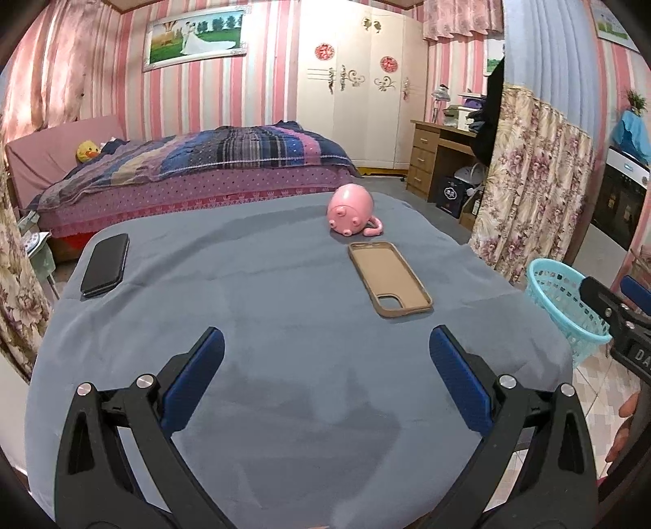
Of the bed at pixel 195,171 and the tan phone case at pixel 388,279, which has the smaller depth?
The tan phone case.
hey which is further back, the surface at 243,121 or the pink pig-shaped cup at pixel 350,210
The surface at 243,121.
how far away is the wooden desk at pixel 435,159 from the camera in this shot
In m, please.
1.958 meters.
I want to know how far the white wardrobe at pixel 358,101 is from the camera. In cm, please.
233.3 centimeters.
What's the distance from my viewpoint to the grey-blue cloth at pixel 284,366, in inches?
8.4 inches.
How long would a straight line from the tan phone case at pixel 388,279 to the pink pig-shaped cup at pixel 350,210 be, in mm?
136 millimeters.
